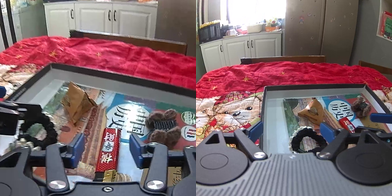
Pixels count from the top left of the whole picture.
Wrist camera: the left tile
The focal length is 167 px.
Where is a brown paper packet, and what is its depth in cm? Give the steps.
Location: (77, 103)
Opposite edges: (65, 95), (85, 114)
Size in the image = √((85 - 65)² + (114 - 95)²) = 28 px
Actual size ≈ 4.2 cm
Depth = focal length × actual size / size in the image = 167 × 4.2 / 28 = 25.1 cm
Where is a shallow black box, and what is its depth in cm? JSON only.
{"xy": [130, 78], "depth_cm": 28.7}
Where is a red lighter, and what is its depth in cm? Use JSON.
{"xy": [108, 152], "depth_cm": 19.2}
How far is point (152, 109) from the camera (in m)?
0.26
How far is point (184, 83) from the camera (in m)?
0.34
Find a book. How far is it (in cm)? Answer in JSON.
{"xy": [92, 116], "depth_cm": 25.4}
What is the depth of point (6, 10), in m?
1.35
